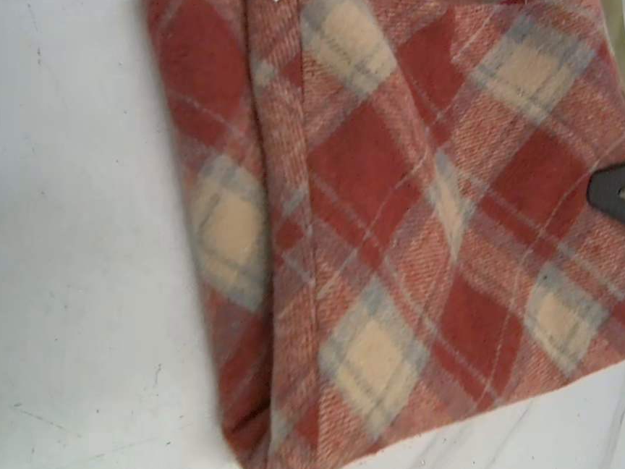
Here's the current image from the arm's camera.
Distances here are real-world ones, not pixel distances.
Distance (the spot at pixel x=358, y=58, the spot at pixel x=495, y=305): 5 inches.
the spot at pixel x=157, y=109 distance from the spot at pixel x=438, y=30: 6 inches.
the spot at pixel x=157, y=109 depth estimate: 8 inches.
